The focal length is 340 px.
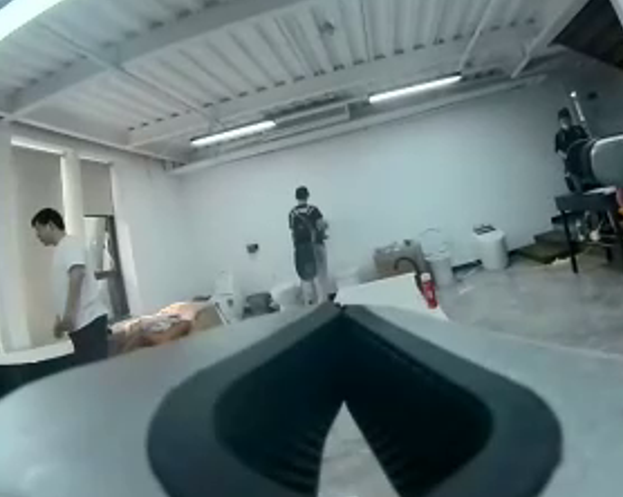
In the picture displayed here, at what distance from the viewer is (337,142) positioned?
481.5 centimetres

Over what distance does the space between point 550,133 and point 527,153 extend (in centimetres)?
51.0

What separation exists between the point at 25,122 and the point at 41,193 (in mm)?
794

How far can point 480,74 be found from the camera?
4.036m

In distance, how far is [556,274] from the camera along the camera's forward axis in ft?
10.625

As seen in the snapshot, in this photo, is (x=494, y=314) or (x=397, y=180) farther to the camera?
(x=397, y=180)

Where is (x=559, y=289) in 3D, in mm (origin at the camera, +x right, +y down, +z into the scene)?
(2297, 532, 2844)

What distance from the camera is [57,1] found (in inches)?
44.45

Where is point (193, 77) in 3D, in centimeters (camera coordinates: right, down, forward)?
(-119.3, -160.5, 290.2)

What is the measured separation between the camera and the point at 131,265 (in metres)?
4.311

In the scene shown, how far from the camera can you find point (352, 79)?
3309 millimetres

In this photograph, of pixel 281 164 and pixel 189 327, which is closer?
pixel 189 327

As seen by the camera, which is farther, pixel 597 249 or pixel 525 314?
pixel 597 249

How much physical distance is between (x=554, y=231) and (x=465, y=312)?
7.858 ft

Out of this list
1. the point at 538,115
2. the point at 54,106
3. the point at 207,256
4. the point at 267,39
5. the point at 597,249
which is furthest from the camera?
the point at 207,256

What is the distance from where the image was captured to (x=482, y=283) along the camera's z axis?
3871 mm

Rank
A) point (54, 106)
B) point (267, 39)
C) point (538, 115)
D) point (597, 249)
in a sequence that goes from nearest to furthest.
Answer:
point (267, 39), point (54, 106), point (597, 249), point (538, 115)

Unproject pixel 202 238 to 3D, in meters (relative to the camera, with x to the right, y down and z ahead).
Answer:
(-1.752, -0.114, 5.465)

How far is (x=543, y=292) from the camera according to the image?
294.6 cm

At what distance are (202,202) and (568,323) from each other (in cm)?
501.0

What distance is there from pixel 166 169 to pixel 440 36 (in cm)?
453.9

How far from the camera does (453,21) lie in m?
2.593

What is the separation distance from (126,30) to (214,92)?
147.2 cm
